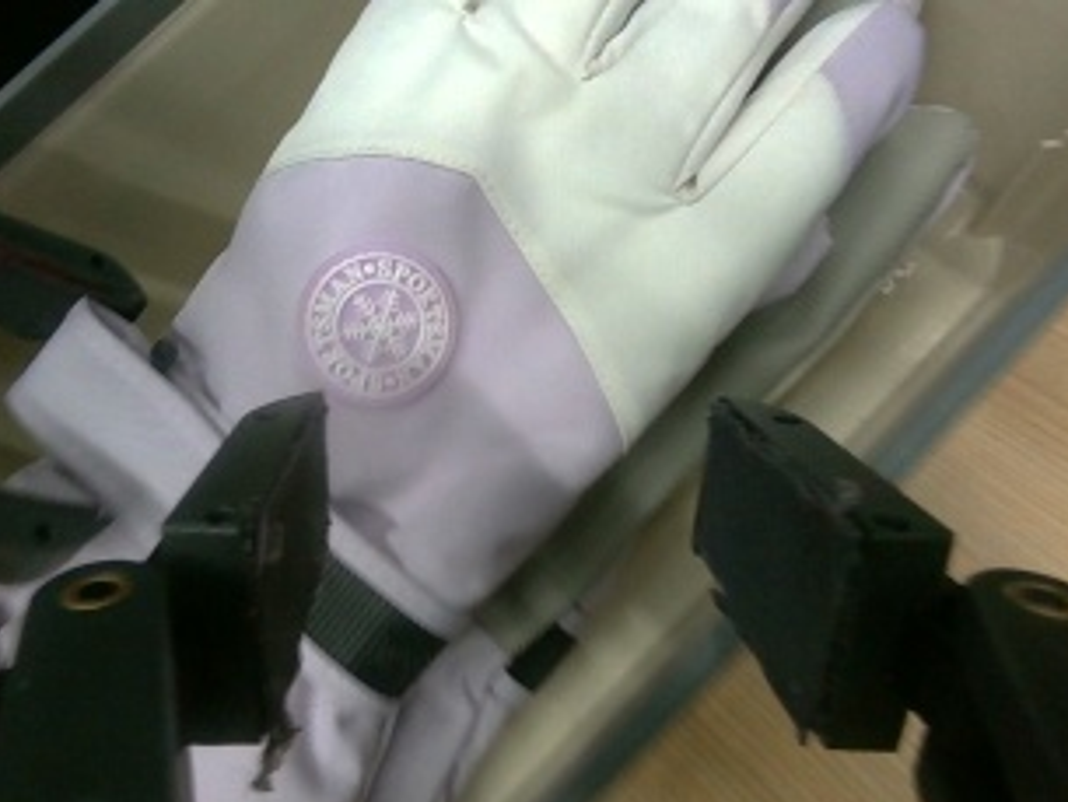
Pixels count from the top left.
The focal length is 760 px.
Question: How wide does the hand have to open to take the round snowflake badge at pixel (379, 327)?
Answer: about 2.8 centimeters

